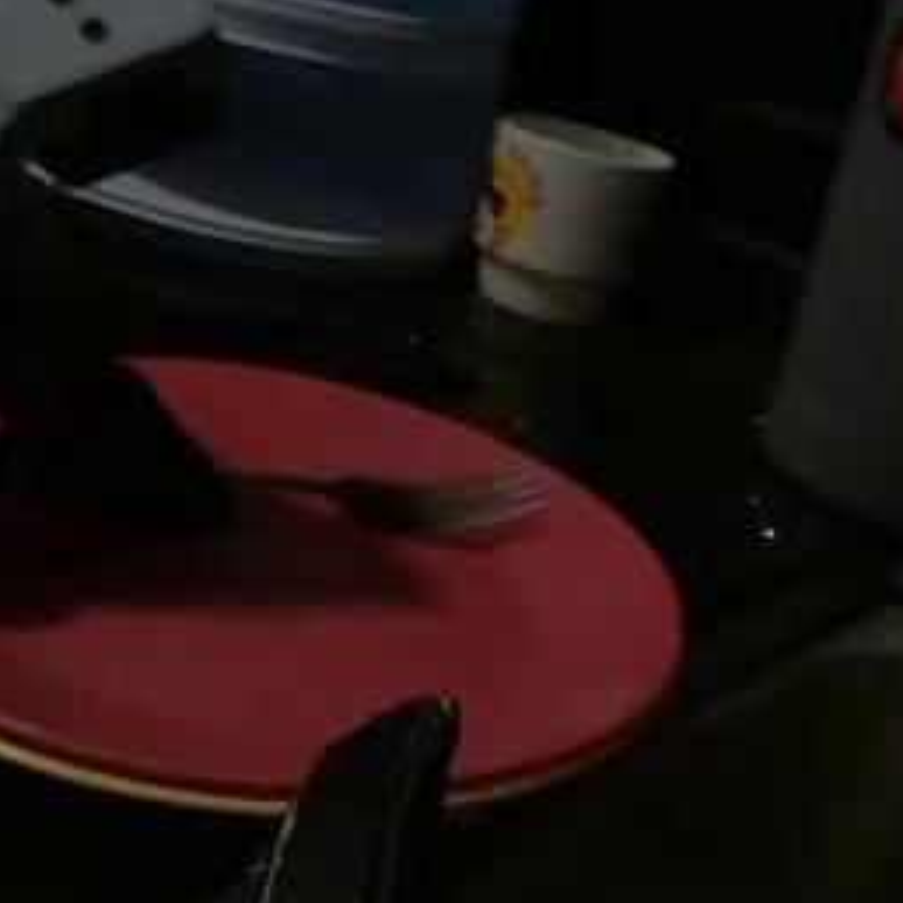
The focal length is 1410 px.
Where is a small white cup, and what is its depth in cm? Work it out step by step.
Position in the image: (572, 201)
Edges: (483, 196), (639, 248)
Apparent size = sqrt((639 - 483)^2 + (248 - 196)^2) = 164 px
Actual size ≈ 7.6 cm
Distance = focal length * actual size / apparent size = 1410 * 7.6 / 164 = 65.3 cm
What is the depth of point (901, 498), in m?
0.540
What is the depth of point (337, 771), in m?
0.095
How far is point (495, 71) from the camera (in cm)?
66.4
